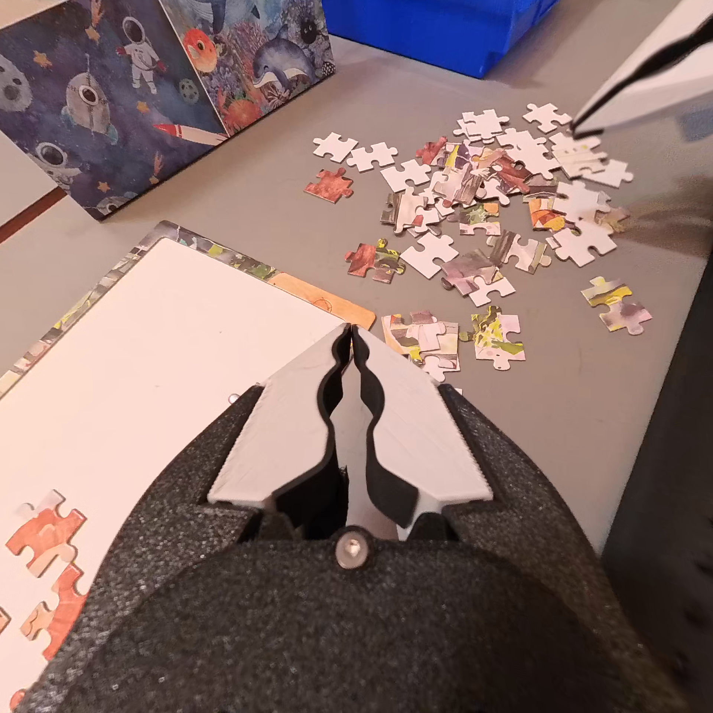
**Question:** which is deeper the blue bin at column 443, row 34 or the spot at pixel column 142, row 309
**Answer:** The blue bin at column 443, row 34.

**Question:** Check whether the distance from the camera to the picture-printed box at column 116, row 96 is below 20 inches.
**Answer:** Yes.

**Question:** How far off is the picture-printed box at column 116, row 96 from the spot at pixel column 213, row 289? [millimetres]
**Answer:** 173 millimetres.

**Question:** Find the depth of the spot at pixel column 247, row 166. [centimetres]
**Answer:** 28.8 centimetres.

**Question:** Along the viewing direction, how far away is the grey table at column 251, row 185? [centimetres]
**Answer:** 27.8 centimetres.

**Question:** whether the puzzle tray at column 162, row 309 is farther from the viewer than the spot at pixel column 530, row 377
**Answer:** Yes.

